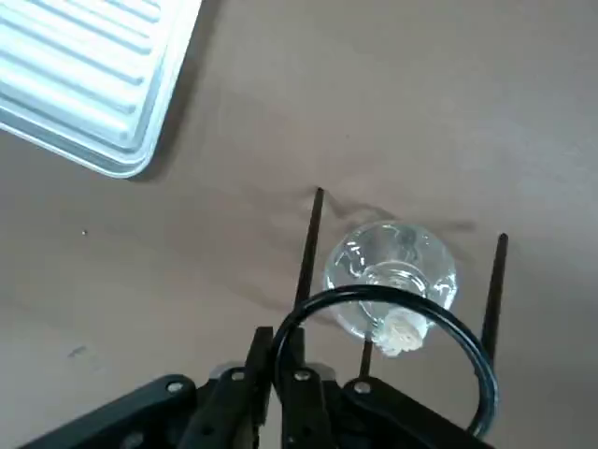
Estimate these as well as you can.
Lining up the fingers on the alcohol lamp seen at (391, 276) means moving them 6.0 centimetres right and 1.7 centimetres up.
The fingertips would come level with the alcohol lamp seen at (391, 276) after a forward move of 5.6 centimetres.
To face the tripod seen at (387, 322) head-on, the hand should translate 4.5 centimetres right and 1.2 centimetres up.
